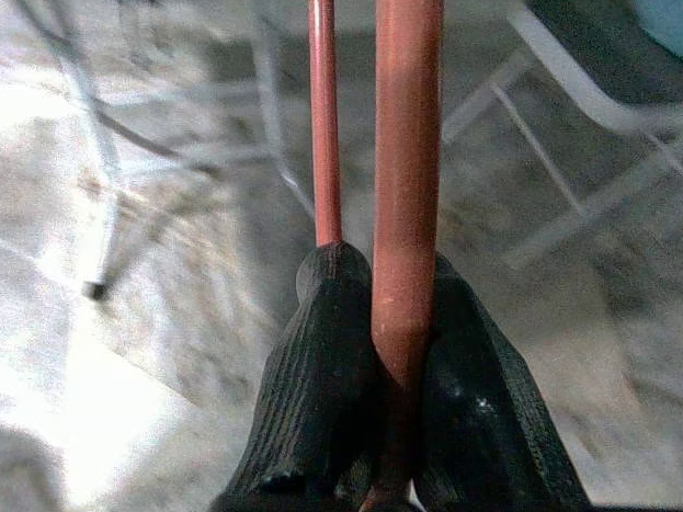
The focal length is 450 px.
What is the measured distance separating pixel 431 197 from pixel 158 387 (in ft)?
2.714

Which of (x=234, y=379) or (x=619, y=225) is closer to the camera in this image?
(x=234, y=379)

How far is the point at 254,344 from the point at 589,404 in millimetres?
651

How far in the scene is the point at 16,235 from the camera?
897 millimetres

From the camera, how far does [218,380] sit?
2.608ft

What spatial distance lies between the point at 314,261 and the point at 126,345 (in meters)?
0.833

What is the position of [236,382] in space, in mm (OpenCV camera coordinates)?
(-188, 226, 797)

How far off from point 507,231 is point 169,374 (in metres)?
0.776

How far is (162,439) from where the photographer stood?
74.0cm

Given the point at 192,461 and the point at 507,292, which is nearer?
the point at 192,461

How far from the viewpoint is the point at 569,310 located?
3.114ft

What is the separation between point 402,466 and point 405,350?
1.9 centimetres

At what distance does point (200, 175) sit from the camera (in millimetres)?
1019

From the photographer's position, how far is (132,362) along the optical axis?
0.793 meters

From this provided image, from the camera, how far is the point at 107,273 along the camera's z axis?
0.861 metres

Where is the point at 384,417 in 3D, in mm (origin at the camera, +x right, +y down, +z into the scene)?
(6, 23, 65)

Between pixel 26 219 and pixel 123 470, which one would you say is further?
pixel 26 219

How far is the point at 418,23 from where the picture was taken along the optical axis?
0.057 meters

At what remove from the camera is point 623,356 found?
35.91 inches

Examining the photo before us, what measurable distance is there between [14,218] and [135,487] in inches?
23.76

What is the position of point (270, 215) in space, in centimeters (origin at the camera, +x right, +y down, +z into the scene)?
(-15.7, -8.9, 98.0)
